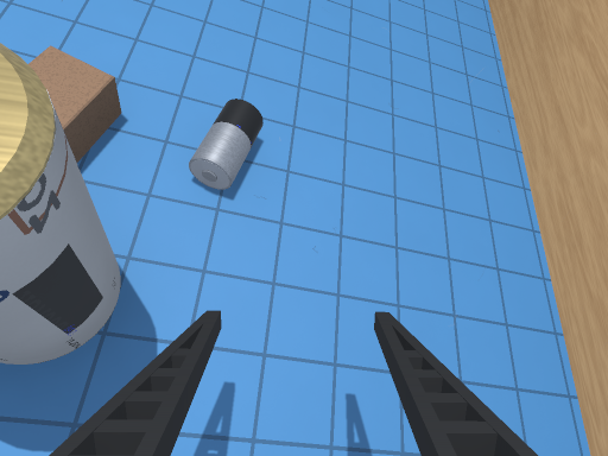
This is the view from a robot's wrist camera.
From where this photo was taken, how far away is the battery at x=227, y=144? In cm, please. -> 21.2
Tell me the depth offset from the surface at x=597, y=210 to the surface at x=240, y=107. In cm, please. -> -21.5
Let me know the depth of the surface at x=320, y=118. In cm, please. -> 27.5
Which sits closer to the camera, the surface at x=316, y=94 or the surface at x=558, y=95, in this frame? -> surface at x=316, y=94
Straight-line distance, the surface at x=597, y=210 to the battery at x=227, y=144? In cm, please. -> 44.5
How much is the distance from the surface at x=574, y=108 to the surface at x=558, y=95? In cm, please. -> 4.0
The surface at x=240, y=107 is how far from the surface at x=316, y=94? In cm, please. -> 8.1
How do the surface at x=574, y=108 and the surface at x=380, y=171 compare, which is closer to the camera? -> surface at x=380, y=171
